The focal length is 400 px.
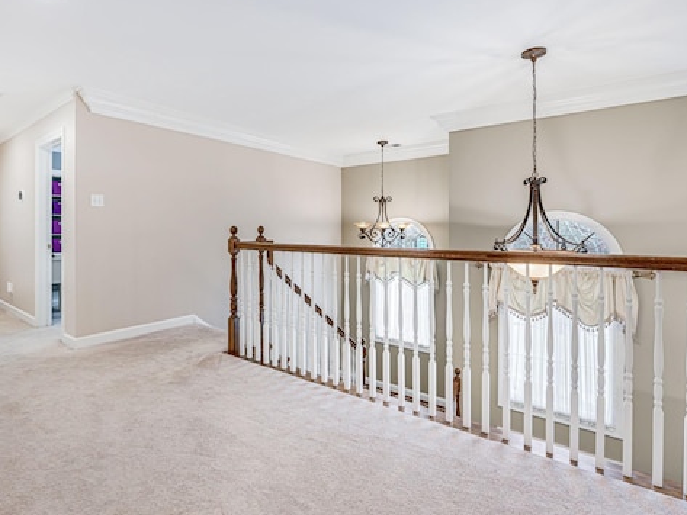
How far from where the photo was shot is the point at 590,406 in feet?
13.4

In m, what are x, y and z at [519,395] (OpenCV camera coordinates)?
(1.83, 1.44, 4.46)

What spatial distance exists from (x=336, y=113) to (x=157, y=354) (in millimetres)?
2973

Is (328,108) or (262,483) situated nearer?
(262,483)

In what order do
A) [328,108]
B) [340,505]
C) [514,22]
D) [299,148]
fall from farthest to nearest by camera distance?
[299,148]
[328,108]
[514,22]
[340,505]

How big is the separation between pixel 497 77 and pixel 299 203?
3.31 metres

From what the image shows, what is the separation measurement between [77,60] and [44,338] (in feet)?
8.36

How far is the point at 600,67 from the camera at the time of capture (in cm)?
324

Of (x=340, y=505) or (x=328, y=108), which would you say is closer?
(x=340, y=505)

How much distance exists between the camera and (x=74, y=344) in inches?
134

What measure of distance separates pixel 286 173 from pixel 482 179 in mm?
2653

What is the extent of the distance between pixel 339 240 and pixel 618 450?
175 inches

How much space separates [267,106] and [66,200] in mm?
2080

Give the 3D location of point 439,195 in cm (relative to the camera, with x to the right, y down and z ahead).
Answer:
(136, -91, 592)

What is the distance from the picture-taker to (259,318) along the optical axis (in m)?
3.27

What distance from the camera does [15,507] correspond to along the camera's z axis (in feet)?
4.76

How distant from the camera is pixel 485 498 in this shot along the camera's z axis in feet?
5.39

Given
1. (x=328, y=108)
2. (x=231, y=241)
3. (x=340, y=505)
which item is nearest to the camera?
(x=340, y=505)

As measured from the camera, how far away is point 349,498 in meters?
1.60

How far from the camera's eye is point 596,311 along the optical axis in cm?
387

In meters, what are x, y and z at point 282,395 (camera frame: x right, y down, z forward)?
(-0.39, 0.86, 2.55)

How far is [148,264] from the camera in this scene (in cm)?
396
